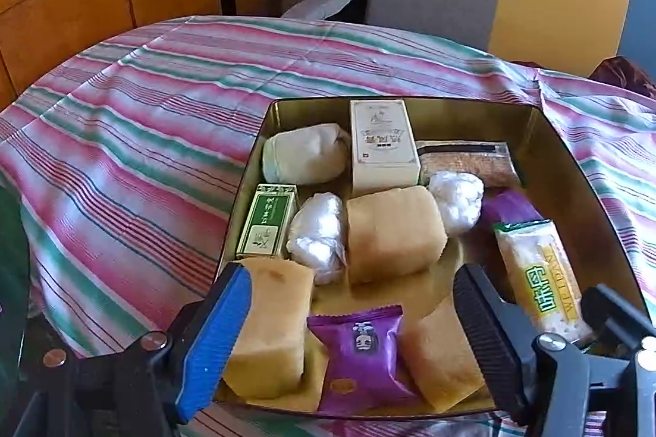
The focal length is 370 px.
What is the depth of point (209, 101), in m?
0.436
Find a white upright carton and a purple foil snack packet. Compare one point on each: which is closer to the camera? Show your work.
White upright carton: at (381, 144), depth ≈ 29.2 cm
Purple foil snack packet: at (359, 355), depth ≈ 17.9 cm
Compare the depths: 17.9 < 29.2
Closer: purple foil snack packet
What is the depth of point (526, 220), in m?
0.249
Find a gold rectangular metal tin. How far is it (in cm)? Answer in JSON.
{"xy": [574, 173], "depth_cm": 27.6}
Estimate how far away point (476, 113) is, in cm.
35.2
